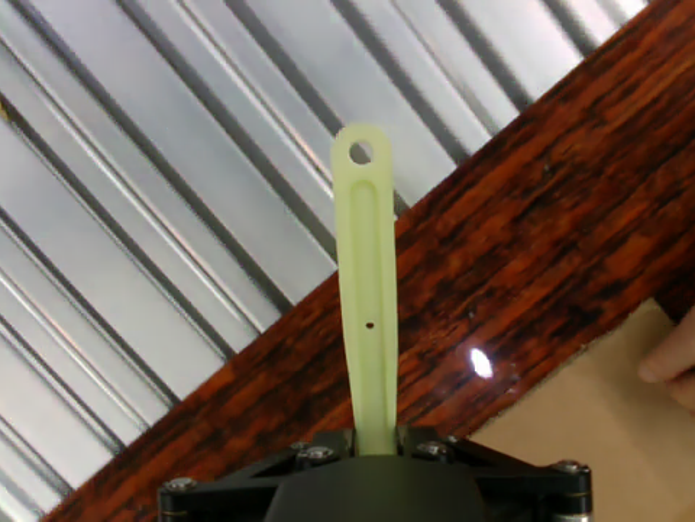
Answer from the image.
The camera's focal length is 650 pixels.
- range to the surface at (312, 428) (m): 0.36
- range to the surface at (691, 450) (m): 0.36
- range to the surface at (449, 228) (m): 0.33
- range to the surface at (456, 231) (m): 0.33
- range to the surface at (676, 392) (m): 0.31
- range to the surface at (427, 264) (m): 0.34
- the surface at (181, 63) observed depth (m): 0.32
